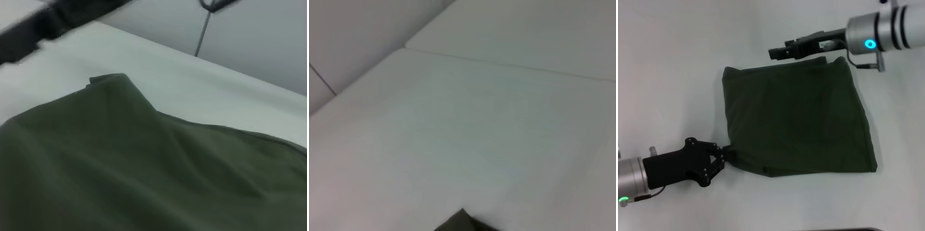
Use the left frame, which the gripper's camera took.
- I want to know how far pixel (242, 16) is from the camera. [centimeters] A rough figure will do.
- 86 centimeters
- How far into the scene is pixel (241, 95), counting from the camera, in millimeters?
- 701 millimeters
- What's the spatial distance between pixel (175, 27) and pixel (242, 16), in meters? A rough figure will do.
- 0.11 meters
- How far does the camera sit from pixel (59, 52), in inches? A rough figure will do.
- 26 inches
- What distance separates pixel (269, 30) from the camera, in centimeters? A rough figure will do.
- 85 centimeters
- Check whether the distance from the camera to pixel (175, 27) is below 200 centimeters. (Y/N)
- Y
